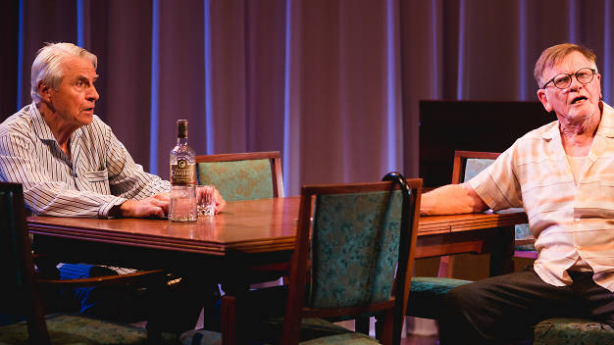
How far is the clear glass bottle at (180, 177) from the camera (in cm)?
493.0
